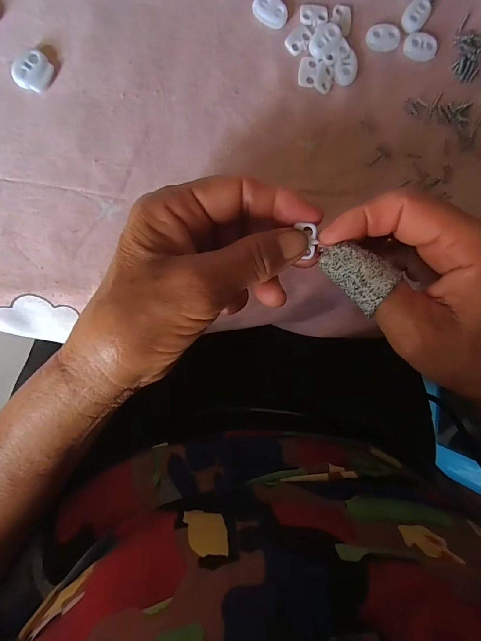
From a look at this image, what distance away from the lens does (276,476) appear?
0.199 meters

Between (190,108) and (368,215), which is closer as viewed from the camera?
(368,215)

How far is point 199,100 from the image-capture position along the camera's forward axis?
212mm

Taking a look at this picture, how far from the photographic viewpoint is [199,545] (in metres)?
0.150

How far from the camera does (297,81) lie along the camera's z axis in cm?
21.7

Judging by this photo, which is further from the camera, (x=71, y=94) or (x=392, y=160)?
(x=392, y=160)

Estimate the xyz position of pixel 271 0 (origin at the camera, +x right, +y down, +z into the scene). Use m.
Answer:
(0.019, -0.196, 0.205)

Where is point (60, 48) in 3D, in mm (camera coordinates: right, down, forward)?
(-106, -160, 199)

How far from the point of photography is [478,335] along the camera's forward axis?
154 millimetres

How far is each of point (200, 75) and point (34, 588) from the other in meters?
0.313

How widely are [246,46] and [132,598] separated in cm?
29.6

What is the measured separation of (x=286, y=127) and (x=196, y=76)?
6.4 centimetres

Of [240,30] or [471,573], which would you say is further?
[240,30]

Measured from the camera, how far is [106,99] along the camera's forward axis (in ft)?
0.670

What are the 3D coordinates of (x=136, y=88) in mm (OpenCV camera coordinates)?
(-63, -142, 206)

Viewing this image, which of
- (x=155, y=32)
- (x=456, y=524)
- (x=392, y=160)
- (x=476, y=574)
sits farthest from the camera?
(x=392, y=160)

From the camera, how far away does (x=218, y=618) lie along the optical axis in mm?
125

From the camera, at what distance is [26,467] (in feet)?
0.546

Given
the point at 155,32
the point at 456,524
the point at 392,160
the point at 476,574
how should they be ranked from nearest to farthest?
the point at 476,574 → the point at 456,524 → the point at 155,32 → the point at 392,160

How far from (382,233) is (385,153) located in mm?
101

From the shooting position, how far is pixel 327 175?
8.87 inches

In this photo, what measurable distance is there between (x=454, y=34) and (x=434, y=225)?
0.180 meters

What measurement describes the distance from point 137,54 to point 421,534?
309mm
